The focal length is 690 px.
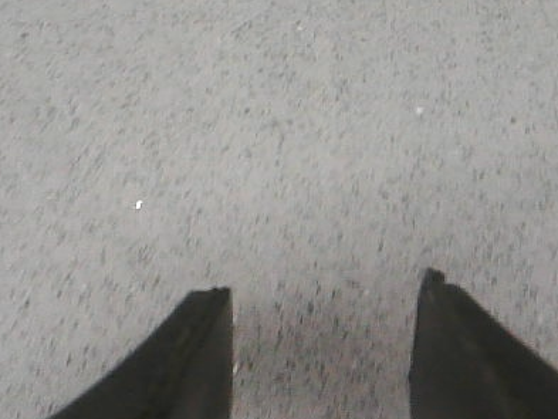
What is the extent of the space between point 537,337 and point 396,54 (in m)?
0.164

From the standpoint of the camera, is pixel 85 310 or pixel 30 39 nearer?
pixel 85 310

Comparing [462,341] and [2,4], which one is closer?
[462,341]

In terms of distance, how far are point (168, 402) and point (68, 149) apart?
319 mm

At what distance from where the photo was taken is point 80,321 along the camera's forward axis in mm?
348

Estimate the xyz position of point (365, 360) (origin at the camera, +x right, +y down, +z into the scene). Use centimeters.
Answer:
(4.0, 7.0, 32.6)

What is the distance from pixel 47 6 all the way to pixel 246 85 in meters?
0.132

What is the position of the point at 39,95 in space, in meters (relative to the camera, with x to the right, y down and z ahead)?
(-0.133, -0.063, 0.394)

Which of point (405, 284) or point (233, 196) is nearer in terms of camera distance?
point (405, 284)

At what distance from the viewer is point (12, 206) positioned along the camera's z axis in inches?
14.69

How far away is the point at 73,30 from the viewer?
0.406 metres

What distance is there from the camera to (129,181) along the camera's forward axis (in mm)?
370

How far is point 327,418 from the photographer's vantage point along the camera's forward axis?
0.320m

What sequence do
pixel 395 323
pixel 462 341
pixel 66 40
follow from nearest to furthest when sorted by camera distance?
pixel 462 341, pixel 395 323, pixel 66 40

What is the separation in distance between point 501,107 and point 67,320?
24.5 cm

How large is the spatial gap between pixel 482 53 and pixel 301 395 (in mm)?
203

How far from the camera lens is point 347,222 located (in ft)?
1.145

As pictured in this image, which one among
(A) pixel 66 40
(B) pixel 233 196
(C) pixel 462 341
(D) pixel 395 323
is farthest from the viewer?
(A) pixel 66 40

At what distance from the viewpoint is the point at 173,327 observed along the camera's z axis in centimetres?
10.2

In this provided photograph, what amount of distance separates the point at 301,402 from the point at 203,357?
0.236 metres

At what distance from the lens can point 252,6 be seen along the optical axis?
0.398 metres

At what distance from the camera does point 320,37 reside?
387 millimetres

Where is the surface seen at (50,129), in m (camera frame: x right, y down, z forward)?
(-0.124, -0.044, 0.386)
